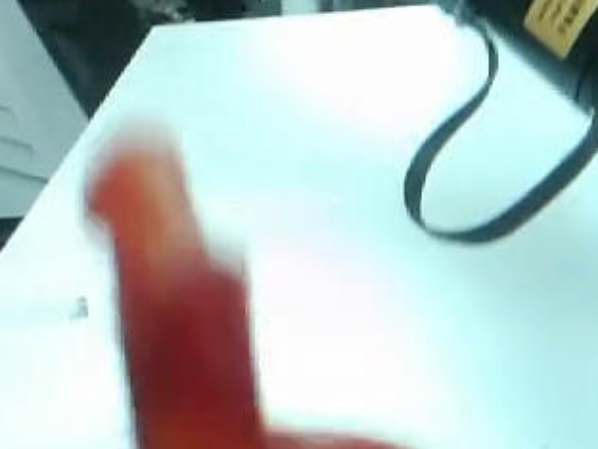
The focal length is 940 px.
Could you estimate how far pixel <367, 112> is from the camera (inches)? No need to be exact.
26 inches
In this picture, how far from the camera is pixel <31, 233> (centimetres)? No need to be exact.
54 centimetres
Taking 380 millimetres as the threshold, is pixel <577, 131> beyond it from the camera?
yes
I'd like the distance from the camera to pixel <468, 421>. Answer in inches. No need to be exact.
14 inches
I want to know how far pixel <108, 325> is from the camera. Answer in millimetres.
448 millimetres
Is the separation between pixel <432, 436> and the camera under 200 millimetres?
no
